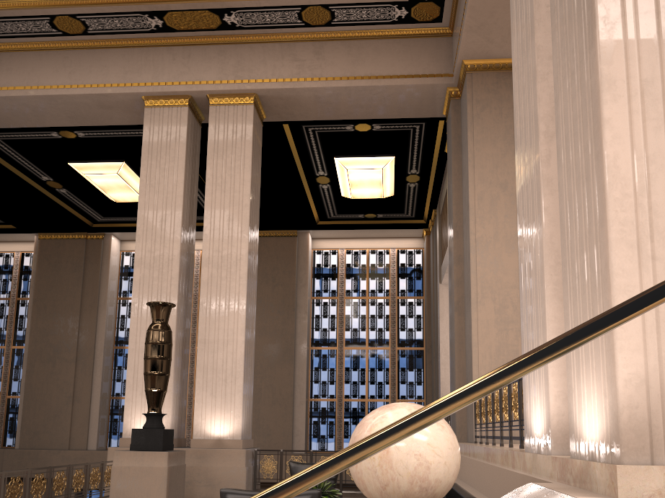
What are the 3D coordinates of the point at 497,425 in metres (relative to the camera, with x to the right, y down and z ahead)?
(2.08, 2.22, 7.80)

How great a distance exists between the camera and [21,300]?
17.5m

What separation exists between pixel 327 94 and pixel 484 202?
10.3ft

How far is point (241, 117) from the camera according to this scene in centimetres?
1013

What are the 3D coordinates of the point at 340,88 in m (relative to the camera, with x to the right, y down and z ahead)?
(0.13, -2.41, 9.99)

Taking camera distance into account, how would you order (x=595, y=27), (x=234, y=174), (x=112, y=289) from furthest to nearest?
(x=112, y=289), (x=234, y=174), (x=595, y=27)

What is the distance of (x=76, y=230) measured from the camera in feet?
55.7

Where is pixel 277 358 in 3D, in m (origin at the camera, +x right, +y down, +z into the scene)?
(-1.38, 2.74, 15.73)

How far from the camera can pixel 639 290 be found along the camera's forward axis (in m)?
2.50

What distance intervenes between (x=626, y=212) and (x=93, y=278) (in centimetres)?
1608

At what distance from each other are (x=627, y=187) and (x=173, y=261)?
7826mm

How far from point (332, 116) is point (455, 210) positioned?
9.21 feet

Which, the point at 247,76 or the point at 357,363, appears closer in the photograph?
the point at 247,76

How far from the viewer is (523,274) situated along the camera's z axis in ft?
13.7

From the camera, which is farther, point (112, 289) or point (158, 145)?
point (112, 289)

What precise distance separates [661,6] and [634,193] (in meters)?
0.84

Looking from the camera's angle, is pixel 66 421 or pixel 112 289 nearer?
pixel 66 421

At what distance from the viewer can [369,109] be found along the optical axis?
34.7ft

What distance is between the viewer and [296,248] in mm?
16504

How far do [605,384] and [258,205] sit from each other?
325 inches

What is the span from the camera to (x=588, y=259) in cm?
281

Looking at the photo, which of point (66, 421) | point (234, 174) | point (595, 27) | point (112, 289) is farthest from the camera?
point (112, 289)

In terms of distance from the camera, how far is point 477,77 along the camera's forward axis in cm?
918
